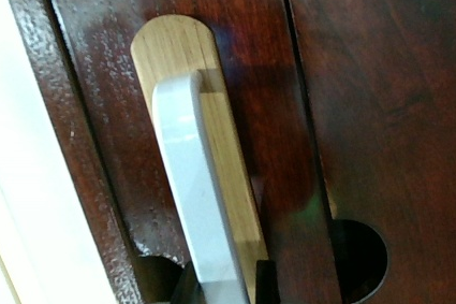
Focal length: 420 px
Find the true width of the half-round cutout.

2.1 centimetres

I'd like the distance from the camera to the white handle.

12.9 centimetres

